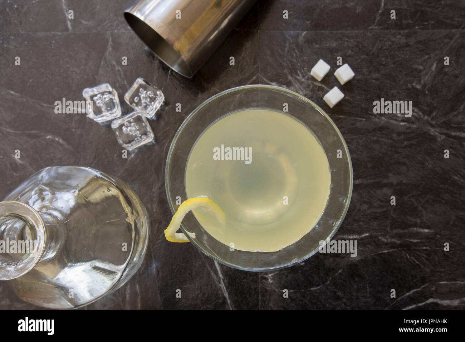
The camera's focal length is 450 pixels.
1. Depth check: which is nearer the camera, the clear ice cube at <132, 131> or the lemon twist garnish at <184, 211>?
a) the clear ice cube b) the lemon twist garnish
b) the lemon twist garnish
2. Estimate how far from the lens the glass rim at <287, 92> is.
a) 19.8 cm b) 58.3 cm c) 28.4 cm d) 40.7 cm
c) 28.4 cm
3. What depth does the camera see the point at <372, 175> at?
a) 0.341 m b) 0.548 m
a) 0.341 m
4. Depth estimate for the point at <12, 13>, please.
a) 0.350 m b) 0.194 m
a) 0.350 m
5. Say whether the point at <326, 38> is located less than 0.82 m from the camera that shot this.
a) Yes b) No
a) Yes
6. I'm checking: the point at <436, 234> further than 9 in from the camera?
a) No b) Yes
b) Yes
